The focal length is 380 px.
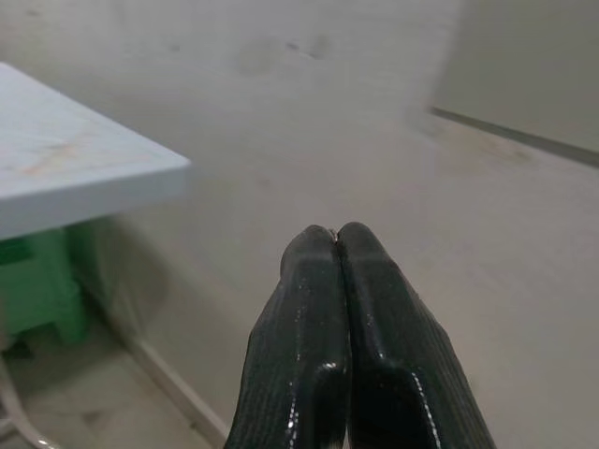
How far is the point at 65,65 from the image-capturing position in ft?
2.871

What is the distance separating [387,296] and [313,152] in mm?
394

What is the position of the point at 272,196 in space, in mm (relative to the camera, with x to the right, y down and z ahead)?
(-36, -33, 511)

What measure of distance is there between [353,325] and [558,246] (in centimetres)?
30.7

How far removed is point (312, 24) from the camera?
406 millimetres

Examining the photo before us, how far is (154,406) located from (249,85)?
31.80 inches

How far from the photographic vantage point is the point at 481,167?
0.318 meters

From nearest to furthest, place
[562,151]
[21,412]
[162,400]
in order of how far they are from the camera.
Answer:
[562,151]
[21,412]
[162,400]

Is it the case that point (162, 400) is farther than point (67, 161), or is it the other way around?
point (162, 400)

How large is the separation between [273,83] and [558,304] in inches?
14.87

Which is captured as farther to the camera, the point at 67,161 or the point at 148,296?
the point at 148,296

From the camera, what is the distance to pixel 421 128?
13.62 inches

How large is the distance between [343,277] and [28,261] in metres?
1.020

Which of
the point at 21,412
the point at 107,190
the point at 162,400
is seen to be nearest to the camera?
the point at 107,190

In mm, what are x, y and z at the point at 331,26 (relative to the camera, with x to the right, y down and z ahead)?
(34, -203, 389)

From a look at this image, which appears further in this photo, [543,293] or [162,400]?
[162,400]

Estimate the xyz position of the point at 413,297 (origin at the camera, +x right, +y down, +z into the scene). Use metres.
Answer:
(0.020, 0.014, 0.066)

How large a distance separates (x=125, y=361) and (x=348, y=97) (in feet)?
3.110

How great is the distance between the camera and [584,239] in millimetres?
283

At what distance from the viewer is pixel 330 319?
0.062 metres

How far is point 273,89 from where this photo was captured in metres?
0.466

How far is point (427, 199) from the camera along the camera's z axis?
0.359 m

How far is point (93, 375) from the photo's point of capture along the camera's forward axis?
95.7cm
